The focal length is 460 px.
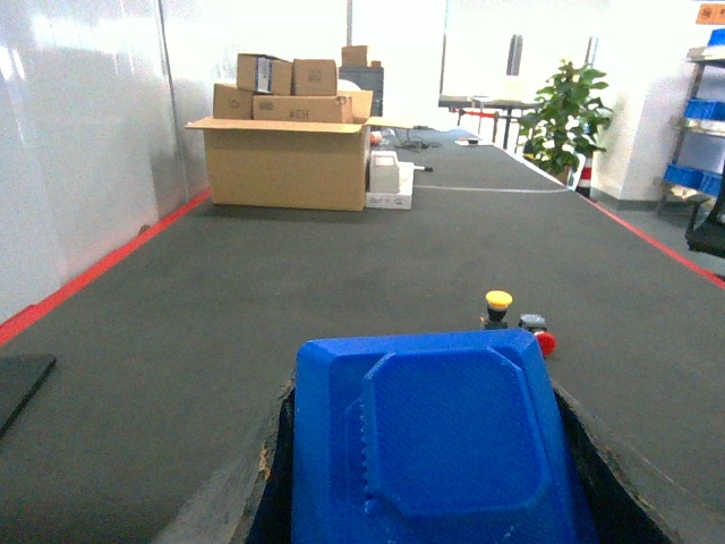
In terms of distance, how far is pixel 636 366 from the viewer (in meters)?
0.67

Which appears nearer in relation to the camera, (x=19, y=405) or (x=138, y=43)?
(x=19, y=405)

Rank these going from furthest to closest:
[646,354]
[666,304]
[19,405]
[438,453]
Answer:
[666,304] > [646,354] > [19,405] > [438,453]

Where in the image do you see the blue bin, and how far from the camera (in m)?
[429, 436], 0.072 m

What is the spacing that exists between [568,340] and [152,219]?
104.9 centimetres

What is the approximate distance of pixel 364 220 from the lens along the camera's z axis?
1287mm

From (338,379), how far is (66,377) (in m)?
0.68

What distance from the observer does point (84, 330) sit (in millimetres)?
726

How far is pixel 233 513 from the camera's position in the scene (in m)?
0.06

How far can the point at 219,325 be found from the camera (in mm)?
748

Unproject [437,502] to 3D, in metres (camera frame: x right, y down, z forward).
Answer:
(0.010, 0.033, 0.067)

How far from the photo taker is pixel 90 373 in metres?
0.62

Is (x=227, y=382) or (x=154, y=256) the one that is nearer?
(x=227, y=382)

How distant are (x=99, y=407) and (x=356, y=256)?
60.0 cm

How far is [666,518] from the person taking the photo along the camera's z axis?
0.204 feet

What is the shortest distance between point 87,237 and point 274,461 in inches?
41.88

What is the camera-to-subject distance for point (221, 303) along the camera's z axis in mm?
819

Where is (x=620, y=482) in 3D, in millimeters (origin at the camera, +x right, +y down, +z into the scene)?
(36, 29, 66)
